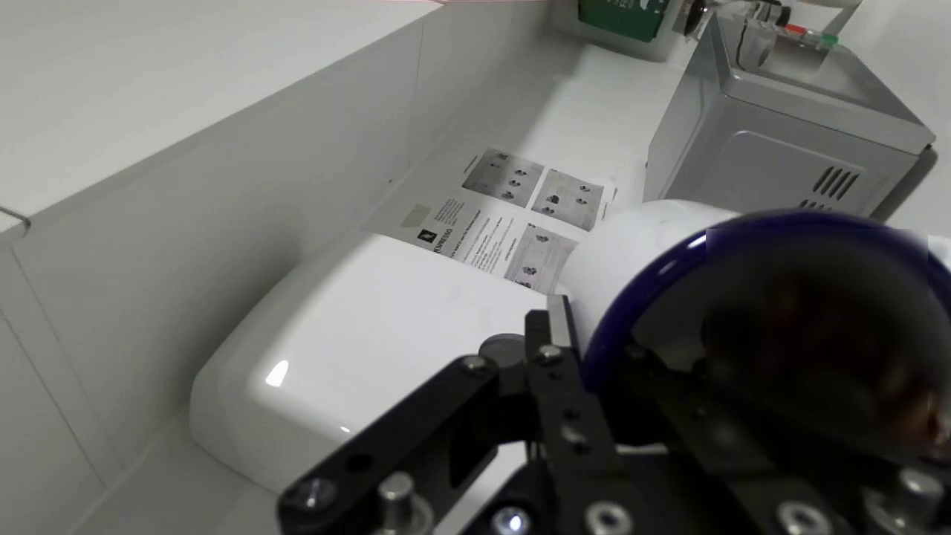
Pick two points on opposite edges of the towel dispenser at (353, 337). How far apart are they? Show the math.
Actual span ~ 29.2 cm
Edges: (197, 441), (462, 265)
Span in the image = sqrt((462 - 197)**2 + (441 - 265)**2) = 318 px
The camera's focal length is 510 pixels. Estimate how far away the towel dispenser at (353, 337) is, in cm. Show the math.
Depth = focal length * actual span / span in the image = 510 * 29.2 / 318 = 46.8 cm
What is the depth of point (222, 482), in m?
0.448
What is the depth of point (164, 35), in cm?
45.5
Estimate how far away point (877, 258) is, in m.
0.119
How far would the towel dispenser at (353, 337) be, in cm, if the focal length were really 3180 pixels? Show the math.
Depth = focal length * actual span / span in the image = 3180 * 29.2 / 318 = 292.0 cm
